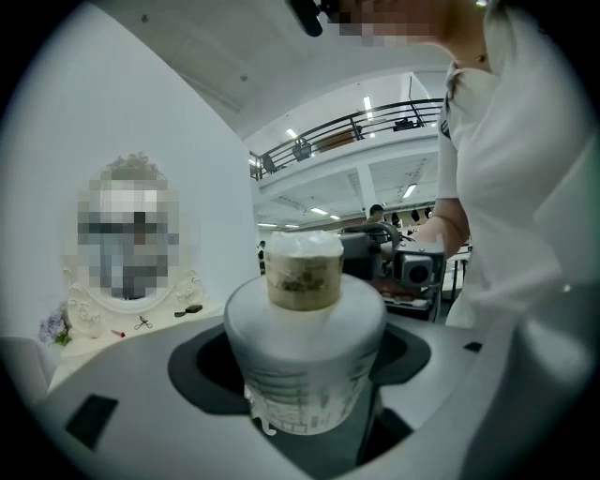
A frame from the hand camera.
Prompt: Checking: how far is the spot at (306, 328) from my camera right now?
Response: 6.9 cm.

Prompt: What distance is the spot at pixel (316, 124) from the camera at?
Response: 282.9 cm.

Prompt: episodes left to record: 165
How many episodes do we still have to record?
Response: 165 episodes

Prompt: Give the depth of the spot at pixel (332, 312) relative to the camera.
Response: 7.7 cm.

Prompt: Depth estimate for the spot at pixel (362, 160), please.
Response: 228.5 cm.

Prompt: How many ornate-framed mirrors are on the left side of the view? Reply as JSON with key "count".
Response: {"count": 1}

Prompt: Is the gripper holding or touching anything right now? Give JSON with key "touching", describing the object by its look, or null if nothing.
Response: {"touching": "whitish tapered tub-like object with a smaller tan cylinder on top"}

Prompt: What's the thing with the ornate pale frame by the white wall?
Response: It's a vanity-style mirror with a decorative carved frame.

